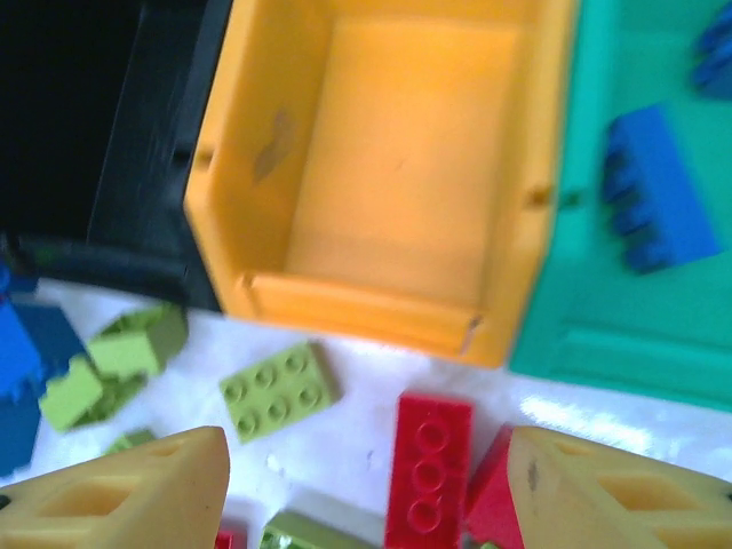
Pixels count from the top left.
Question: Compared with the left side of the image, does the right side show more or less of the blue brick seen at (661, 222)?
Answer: More.

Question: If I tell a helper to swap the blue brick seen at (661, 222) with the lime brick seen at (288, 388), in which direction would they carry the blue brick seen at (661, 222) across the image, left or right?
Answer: Left.

